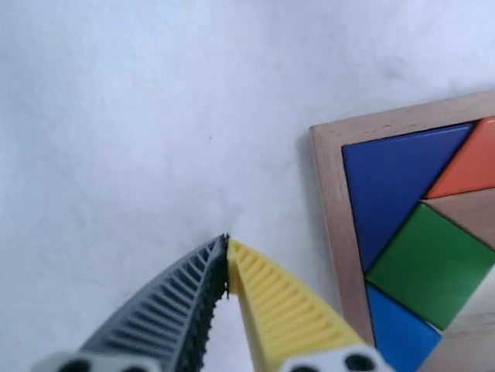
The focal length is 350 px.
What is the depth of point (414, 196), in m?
0.130
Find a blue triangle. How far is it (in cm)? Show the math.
Pixel: (392, 170)
Edge pixels: (349, 145), (419, 198)
Span in the image = sqrt((419 - 349)^2 + (198 - 145)^2) = 88 px
Real span ≈ 3.3 cm
Distance = focal length * real span / span in the image = 350 * 3.3 / 88 = 13.1 cm
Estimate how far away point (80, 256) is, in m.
0.149
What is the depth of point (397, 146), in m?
0.130
